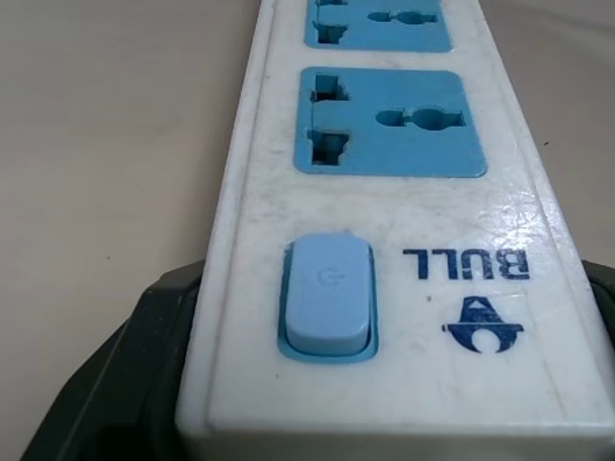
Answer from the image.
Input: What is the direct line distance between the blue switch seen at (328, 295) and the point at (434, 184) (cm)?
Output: It comes to 3.1 centimeters.
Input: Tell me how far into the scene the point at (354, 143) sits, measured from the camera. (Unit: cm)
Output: Approximately 9.8 centimeters.
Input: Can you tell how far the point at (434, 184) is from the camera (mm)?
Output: Estimated at 90 millimeters.
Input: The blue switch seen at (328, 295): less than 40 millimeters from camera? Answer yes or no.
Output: no
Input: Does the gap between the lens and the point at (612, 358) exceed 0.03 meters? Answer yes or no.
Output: yes
